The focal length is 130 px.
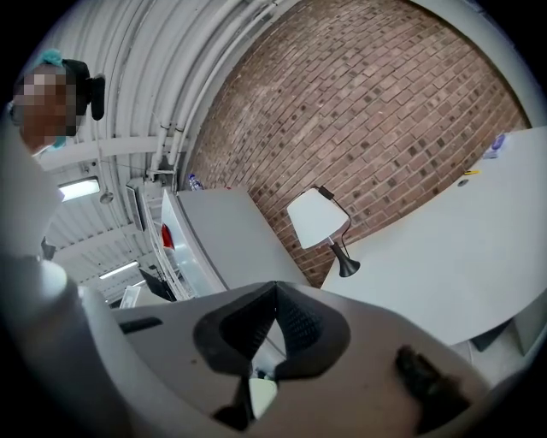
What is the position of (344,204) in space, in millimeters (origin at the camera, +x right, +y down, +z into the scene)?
(400, -82, 704)

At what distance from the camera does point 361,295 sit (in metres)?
0.326

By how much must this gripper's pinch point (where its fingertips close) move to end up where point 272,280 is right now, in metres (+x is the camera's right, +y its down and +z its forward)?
(-0.012, 0.299, 0.595)

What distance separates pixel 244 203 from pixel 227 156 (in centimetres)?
57.6

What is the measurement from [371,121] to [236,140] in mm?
1016

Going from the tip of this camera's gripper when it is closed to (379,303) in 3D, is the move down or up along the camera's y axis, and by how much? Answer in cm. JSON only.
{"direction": "down", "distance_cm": 17.1}

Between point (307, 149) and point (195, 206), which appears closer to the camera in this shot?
point (195, 206)

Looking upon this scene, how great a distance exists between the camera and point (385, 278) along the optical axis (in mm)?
312

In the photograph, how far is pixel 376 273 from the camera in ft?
1.184

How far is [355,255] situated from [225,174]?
126.1cm

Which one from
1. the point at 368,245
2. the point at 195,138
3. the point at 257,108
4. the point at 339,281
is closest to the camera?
the point at 339,281

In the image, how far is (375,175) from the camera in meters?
0.571

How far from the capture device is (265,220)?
3.166 feet

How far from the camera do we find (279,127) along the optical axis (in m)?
0.784

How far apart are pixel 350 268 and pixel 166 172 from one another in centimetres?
224.8

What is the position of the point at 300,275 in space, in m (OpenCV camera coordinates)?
(0.180, 0.407, 0.885)

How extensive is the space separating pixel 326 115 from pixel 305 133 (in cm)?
16.8

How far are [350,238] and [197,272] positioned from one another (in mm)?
861

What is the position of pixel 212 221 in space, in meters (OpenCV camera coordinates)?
(-0.337, 0.017, 0.652)

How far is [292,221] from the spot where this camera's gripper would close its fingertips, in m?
0.426

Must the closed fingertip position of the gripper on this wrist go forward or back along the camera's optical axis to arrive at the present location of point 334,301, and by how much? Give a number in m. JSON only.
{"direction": "back", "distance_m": 0.039}

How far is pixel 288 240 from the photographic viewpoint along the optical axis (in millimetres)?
987

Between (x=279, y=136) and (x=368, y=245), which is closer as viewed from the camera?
(x=368, y=245)

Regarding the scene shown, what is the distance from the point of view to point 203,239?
22.38 inches

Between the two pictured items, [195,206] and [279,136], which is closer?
[195,206]

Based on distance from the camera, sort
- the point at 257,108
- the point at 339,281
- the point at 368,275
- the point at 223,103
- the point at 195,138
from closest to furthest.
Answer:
the point at 368,275, the point at 339,281, the point at 257,108, the point at 223,103, the point at 195,138

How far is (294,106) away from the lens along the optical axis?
68.7 cm
